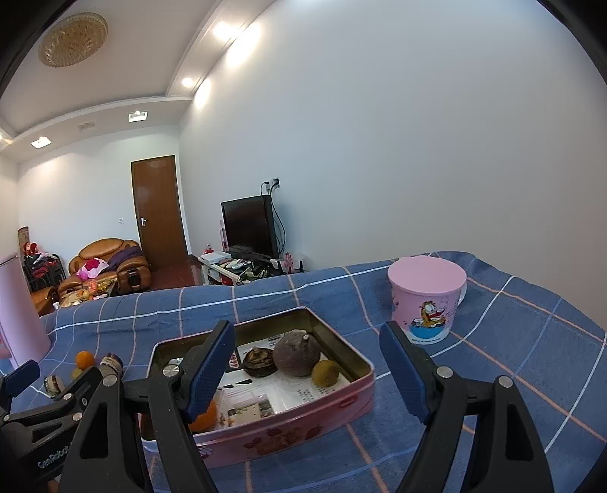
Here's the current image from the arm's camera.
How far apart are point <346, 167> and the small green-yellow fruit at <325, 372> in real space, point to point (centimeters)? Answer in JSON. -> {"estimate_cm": 115.0}
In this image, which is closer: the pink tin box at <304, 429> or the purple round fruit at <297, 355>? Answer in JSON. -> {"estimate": "pink tin box"}
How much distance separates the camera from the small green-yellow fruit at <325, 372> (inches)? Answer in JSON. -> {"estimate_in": 8.0}
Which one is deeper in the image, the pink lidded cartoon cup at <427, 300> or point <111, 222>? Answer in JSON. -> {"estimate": "point <111, 222>"}
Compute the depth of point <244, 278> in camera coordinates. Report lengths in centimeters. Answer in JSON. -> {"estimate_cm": 152.7}
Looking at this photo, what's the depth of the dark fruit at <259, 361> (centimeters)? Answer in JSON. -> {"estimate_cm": 23.3}
